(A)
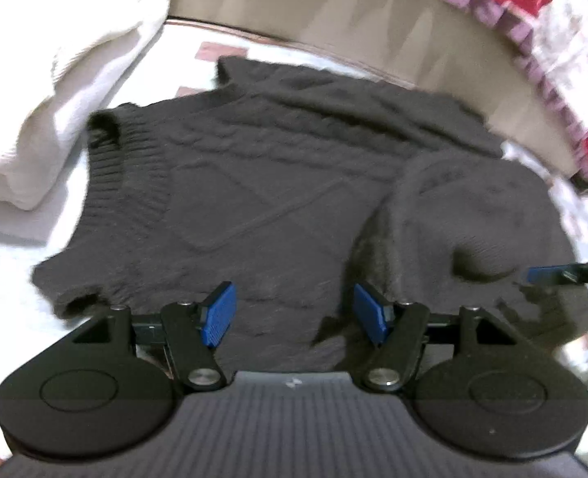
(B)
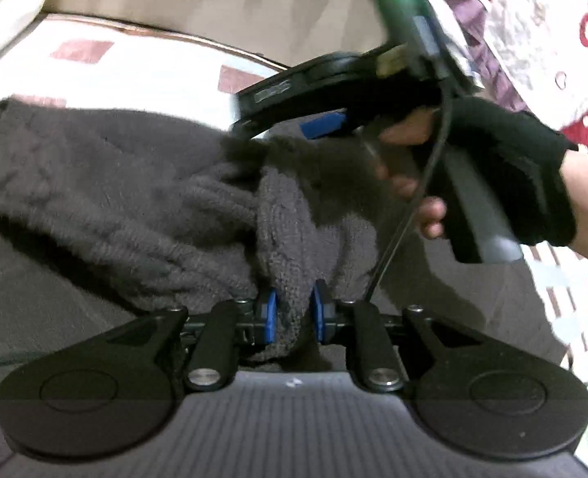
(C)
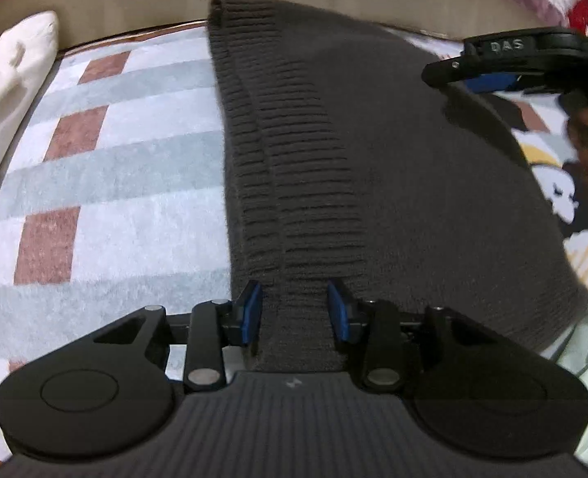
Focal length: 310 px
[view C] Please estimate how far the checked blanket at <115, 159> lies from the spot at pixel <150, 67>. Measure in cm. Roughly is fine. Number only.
15

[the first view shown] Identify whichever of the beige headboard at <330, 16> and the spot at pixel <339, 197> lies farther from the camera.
beige headboard at <330, 16>

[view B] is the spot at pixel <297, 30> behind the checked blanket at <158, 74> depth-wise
yes

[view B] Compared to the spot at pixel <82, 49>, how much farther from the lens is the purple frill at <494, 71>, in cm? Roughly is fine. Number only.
14

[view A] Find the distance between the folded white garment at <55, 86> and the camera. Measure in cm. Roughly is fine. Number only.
14

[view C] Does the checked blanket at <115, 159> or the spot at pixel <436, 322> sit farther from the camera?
checked blanket at <115, 159>

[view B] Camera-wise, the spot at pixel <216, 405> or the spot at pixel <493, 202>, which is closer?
spot at pixel <216, 405>

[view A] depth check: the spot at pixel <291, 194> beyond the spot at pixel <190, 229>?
yes

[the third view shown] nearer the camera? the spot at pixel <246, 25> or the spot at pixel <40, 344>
spot at pixel <40, 344>

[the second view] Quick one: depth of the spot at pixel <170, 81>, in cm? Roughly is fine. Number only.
27

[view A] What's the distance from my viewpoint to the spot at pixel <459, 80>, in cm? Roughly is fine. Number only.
46

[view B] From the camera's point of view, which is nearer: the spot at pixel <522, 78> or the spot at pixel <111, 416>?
spot at pixel <111, 416>

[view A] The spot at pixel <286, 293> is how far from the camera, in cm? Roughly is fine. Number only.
20

